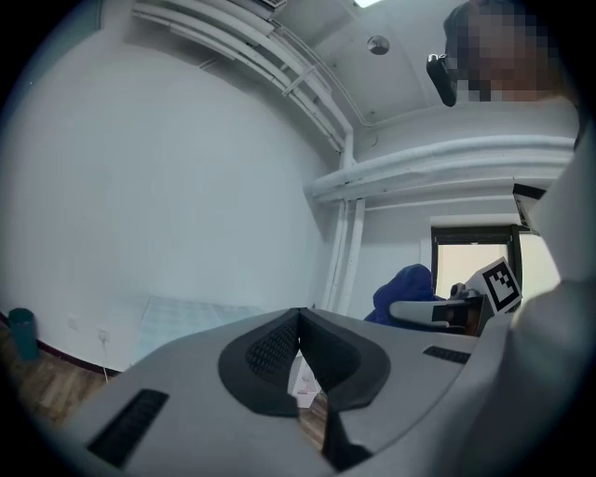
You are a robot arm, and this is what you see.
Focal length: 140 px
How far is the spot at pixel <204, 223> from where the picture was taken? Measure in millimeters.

About 844 mm.

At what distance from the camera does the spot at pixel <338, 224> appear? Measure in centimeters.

Depth: 138.8 cm.

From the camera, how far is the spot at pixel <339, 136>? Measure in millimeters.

Roughly 1426 mm from the viewpoint.

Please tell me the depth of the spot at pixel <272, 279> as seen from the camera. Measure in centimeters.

120.1 cm from the camera.

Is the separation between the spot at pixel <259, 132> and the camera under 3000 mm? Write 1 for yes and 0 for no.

1

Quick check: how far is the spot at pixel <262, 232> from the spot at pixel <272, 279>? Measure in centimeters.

41.8 cm or so.

